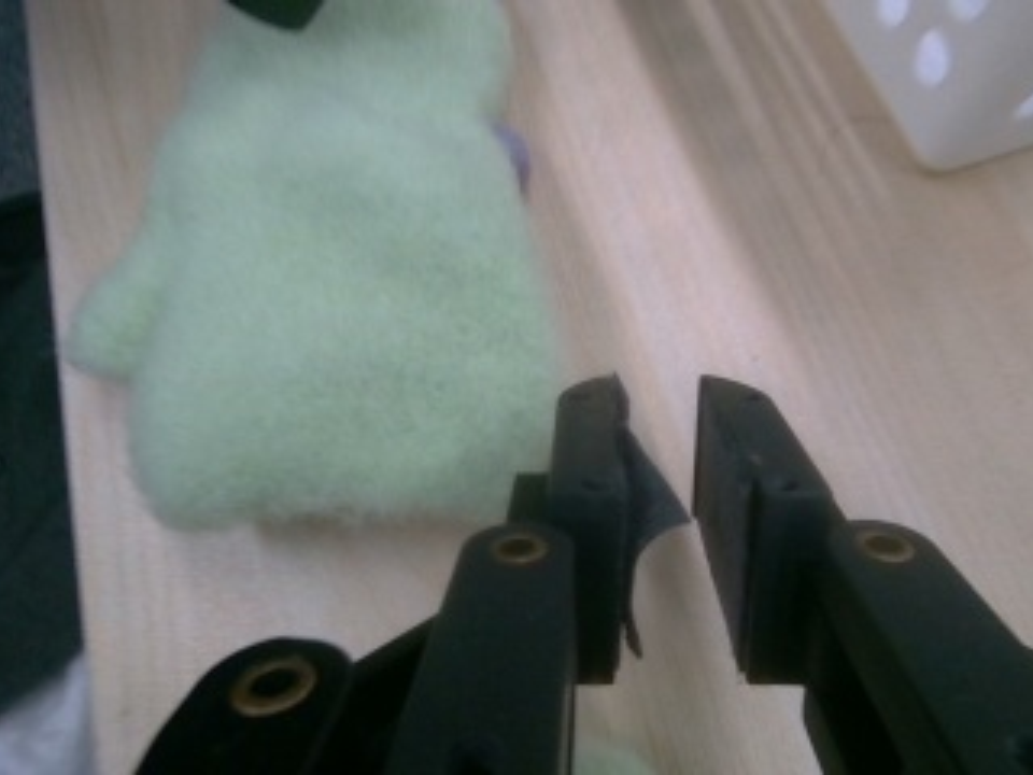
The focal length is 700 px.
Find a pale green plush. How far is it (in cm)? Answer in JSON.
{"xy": [314, 314], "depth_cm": 10.9}
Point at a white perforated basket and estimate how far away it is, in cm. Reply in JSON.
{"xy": [999, 72], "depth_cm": 11.6}
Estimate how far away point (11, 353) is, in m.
0.244
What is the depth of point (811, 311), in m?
0.136
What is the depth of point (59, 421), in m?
0.232
